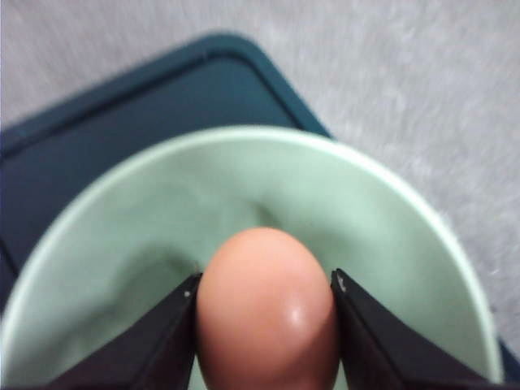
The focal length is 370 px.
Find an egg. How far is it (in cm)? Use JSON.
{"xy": [268, 321], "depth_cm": 9.9}
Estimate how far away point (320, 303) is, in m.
0.107
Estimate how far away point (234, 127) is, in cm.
19.0
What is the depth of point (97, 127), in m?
0.184
